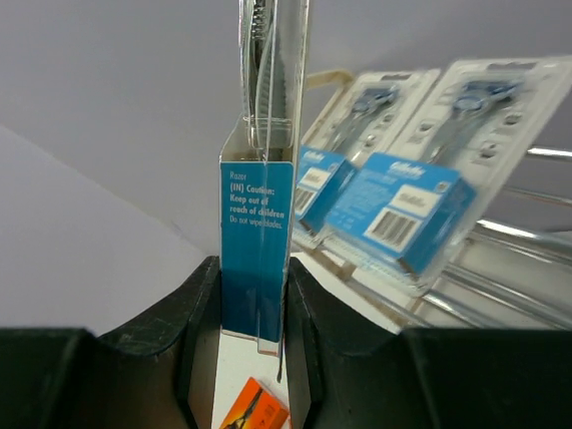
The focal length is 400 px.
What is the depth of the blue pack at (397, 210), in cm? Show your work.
Physical size ≈ 7.3 cm
Endpoints: (370, 252), (429, 164)
Size in the image = √((429 - 370)² + (252 - 164)²) = 106 px
Distance from the camera = focal length · physical size / size in the image = 400 · 7.3 / 106 = 27.5 cm
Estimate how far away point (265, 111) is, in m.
0.115
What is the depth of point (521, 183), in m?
0.484
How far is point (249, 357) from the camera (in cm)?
80.4
